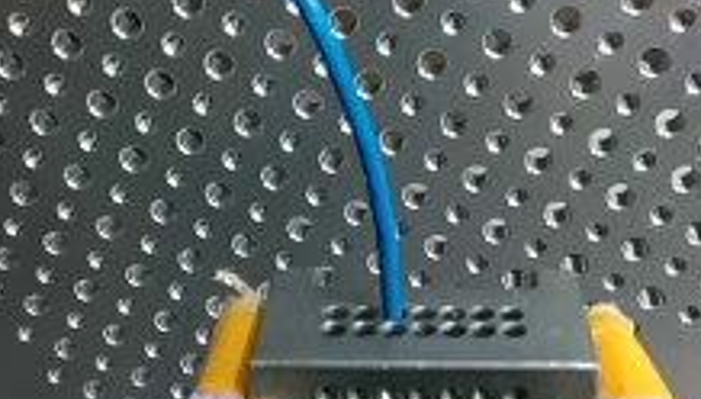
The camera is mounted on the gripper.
The range from the camera to the spot at pixel (78, 14) is 29 cm.
Measured from the camera, the farther of the spot at pixel (14, 349) and the spot at pixel (390, 114) is the spot at pixel (14, 349).
The depth of the spot at pixel (65, 56) is 29 cm.
Measured from the camera, the farther of the spot at pixel (78, 394) and the spot at pixel (120, 156) is the spot at pixel (78, 394).
